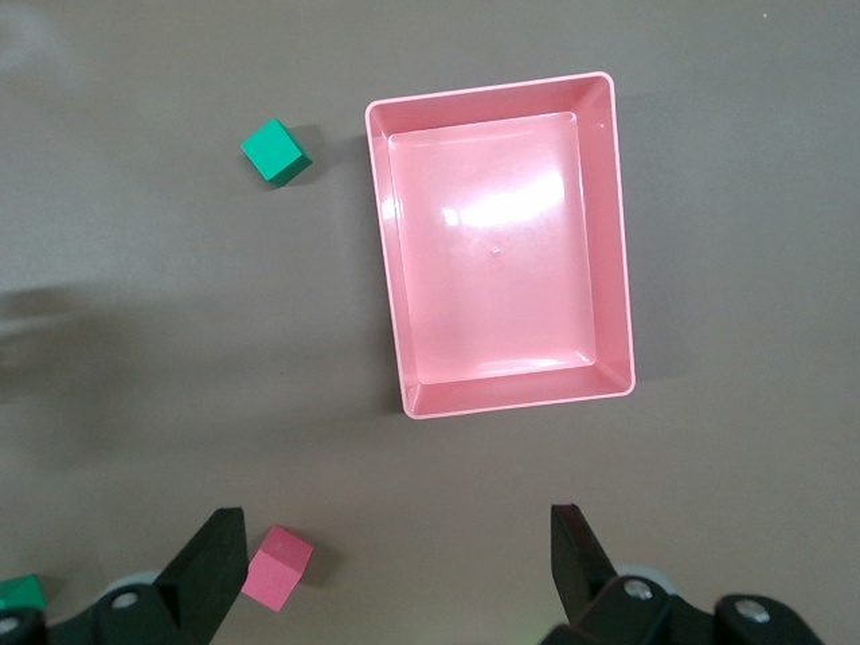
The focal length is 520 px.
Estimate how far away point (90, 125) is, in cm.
60.5
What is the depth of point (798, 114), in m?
0.588
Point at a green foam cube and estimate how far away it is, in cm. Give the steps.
Pixel: (273, 148)
Opposite edges: (257, 130), (294, 176)
Size in the image = sqrt((294 - 257)^2 + (176 - 130)^2) = 59 px
Real size ≈ 6.1 cm
Distance from the camera = focal length * real size / size in the image = 520 * 6.1 / 59 = 53.8 cm
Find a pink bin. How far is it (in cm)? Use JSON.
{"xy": [497, 180], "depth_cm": 60.5}
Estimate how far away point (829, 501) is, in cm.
65.5
